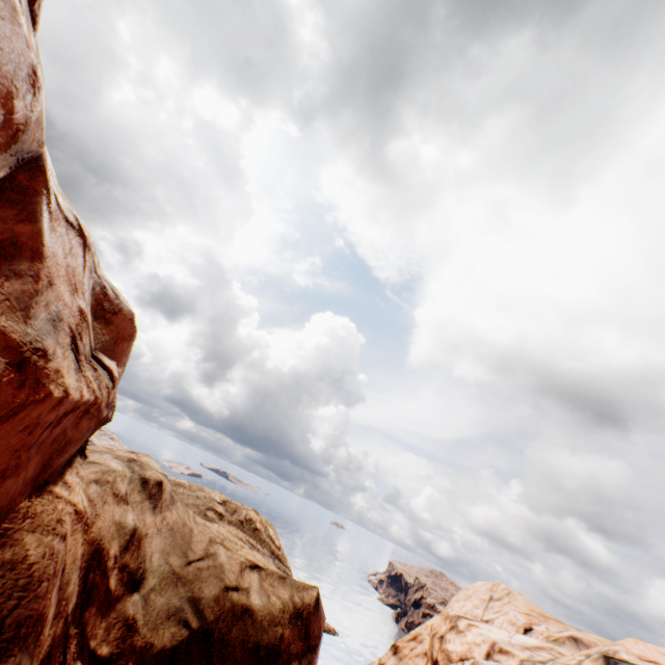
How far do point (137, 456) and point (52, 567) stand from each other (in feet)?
20.7

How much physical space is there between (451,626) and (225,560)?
29.2 m

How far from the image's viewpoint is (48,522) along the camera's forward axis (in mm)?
4363

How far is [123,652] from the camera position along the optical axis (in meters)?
5.17

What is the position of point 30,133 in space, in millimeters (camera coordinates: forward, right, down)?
(3527, -3202, -2111)

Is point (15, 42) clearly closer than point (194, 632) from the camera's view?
Yes

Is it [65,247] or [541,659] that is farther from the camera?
[541,659]

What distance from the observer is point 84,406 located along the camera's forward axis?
17.5 feet

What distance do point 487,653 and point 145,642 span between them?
28164mm

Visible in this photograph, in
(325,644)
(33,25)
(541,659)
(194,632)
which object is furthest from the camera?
(325,644)

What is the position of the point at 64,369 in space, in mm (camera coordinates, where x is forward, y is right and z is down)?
(4625, -3722, 513)

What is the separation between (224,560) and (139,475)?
3.07 metres

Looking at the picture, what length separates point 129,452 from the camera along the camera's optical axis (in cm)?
969

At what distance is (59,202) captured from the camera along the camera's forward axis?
16.8 feet

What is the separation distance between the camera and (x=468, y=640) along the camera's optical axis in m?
24.9

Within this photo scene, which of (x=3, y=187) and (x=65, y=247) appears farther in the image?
(x=65, y=247)

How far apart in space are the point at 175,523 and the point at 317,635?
4239 mm

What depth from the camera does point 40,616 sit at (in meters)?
3.63

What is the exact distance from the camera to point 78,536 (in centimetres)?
507

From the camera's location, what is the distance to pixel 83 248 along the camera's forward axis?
6.02m

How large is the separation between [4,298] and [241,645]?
703 cm

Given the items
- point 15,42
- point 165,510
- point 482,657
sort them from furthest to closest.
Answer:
point 482,657
point 165,510
point 15,42

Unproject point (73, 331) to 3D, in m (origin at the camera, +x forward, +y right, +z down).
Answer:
(5.25, -4.09, -0.01)
